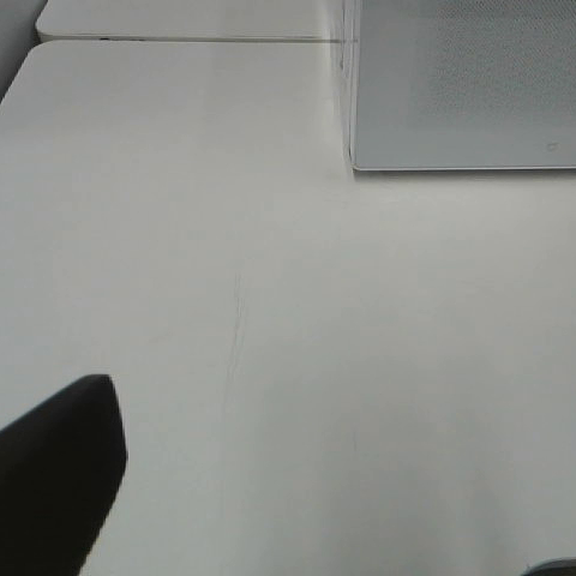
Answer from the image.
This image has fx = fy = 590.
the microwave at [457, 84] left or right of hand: right
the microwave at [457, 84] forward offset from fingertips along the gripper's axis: 398 mm
